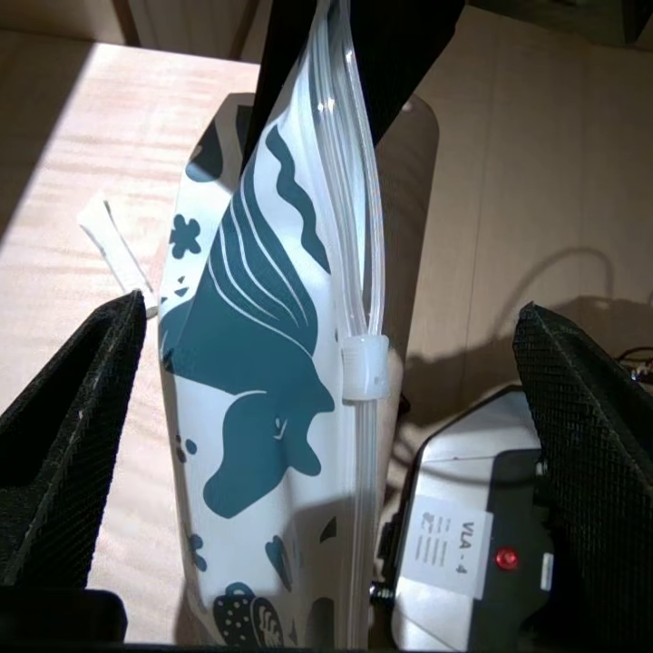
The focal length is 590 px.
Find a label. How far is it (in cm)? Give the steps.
Position in the image: (450, 529)
Edges: (404, 536), (487, 556)
Size in the image = sqrt((487 - 404)^2 + (556 - 536)^2) = 85 px
Actual size ≈ 10.3 cm
Distance = focal length * actual size / size in the image = 590 * 10.3 / 85 = 71.5 cm
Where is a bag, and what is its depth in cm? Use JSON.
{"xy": [272, 345], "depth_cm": 13.2}
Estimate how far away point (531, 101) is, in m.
1.287
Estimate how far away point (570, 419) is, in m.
0.100
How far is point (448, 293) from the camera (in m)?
1.122
